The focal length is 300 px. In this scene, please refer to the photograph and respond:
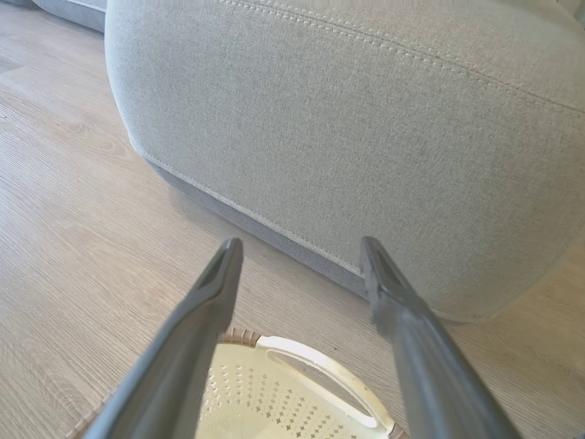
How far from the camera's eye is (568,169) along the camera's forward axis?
0.611ft

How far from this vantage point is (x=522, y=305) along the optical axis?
46.9 centimetres

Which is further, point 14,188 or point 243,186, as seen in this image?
point 14,188

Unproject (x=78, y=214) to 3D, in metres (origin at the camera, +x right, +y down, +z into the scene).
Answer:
(-0.348, -0.009, 0.500)

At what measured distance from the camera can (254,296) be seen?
430 mm

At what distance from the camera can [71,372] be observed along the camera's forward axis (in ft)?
1.13

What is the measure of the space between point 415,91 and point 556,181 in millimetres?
115

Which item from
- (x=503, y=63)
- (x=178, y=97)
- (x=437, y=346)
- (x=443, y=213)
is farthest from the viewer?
(x=178, y=97)

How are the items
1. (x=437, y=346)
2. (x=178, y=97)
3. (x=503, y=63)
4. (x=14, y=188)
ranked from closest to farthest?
1. (x=437, y=346)
2. (x=503, y=63)
3. (x=178, y=97)
4. (x=14, y=188)

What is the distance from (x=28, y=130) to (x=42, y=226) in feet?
1.01

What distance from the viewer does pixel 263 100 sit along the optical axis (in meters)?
0.27

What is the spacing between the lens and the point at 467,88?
0.631 ft

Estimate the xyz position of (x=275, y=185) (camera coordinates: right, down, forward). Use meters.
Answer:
(-0.018, -0.037, 0.319)

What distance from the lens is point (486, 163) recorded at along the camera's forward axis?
20.0 centimetres

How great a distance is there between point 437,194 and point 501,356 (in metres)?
0.33

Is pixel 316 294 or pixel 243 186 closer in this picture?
pixel 243 186

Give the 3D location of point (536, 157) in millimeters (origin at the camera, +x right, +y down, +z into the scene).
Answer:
(164, -42, 188)

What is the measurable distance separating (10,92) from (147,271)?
68.7cm

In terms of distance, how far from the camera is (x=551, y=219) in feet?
0.67

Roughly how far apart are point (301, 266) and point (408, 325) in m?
0.40

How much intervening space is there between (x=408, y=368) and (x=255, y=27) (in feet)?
0.89

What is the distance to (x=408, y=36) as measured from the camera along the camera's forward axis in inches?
8.05
